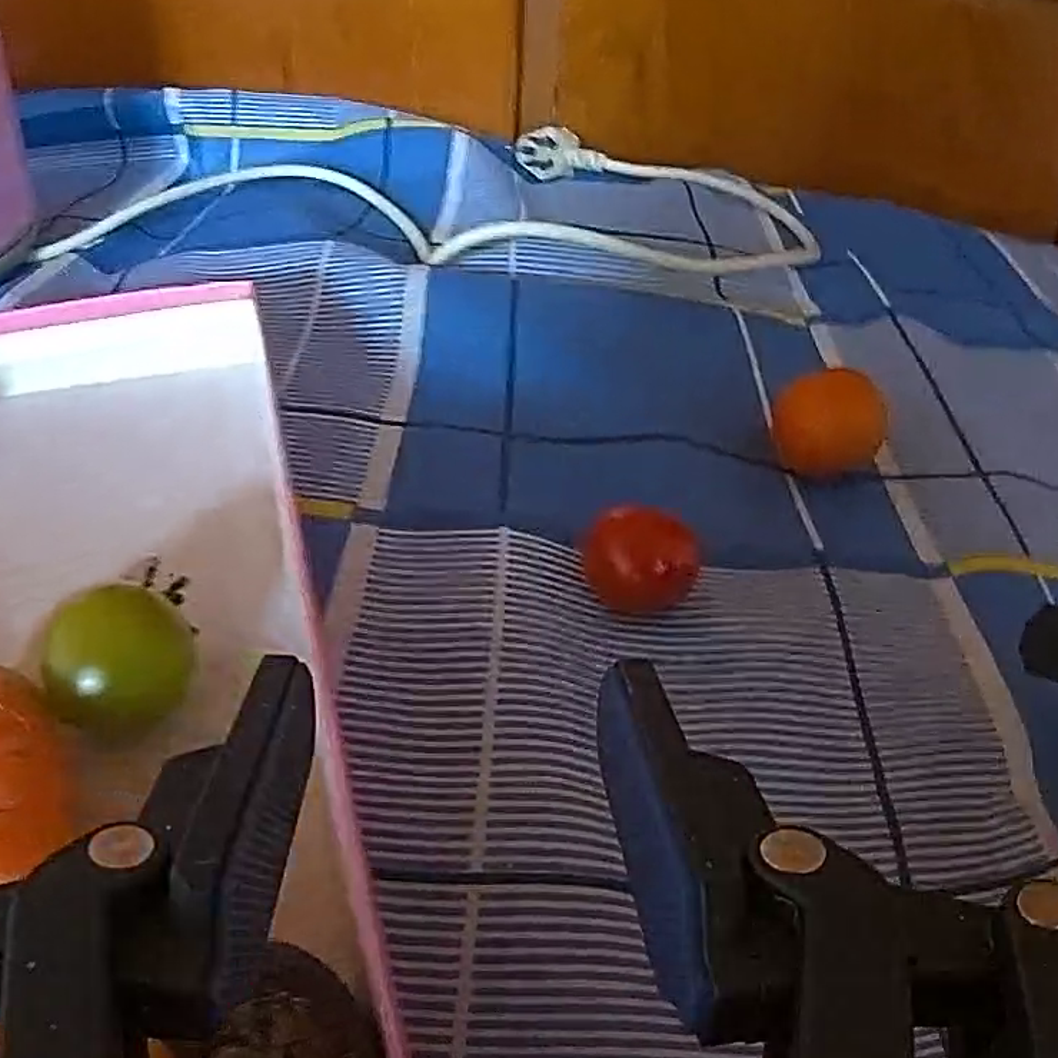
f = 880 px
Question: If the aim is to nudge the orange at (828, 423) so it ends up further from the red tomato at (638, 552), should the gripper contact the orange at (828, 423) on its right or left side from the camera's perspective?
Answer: left

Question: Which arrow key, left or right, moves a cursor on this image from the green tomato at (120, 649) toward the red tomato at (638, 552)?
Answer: right

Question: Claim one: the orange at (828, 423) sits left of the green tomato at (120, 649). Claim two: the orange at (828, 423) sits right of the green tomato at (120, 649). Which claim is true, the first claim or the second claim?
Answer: the second claim

